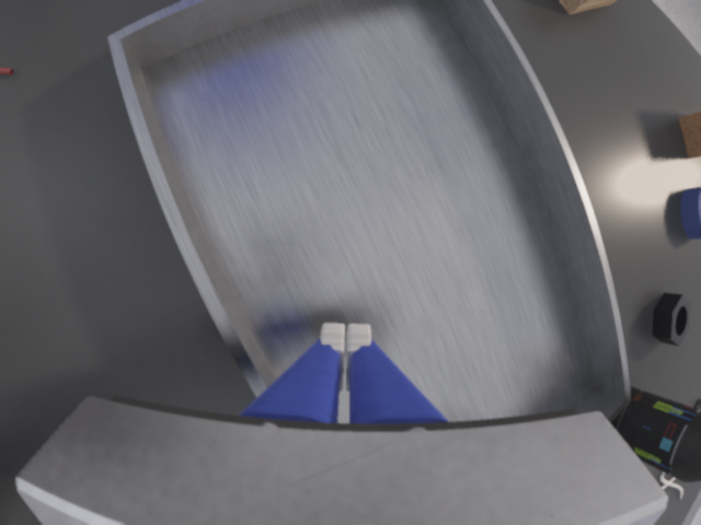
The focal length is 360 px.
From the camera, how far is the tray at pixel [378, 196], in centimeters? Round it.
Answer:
about 17cm
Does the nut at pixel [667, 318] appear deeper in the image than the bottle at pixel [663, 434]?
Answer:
yes
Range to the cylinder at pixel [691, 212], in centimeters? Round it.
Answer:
about 22cm
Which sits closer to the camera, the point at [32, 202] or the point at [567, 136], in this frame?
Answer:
the point at [32, 202]
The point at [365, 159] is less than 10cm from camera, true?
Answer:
no
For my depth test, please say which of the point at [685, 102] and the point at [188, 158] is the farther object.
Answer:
the point at [685, 102]
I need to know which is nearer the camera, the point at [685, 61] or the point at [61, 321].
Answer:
the point at [61, 321]
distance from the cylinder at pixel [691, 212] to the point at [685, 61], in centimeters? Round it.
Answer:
about 22cm
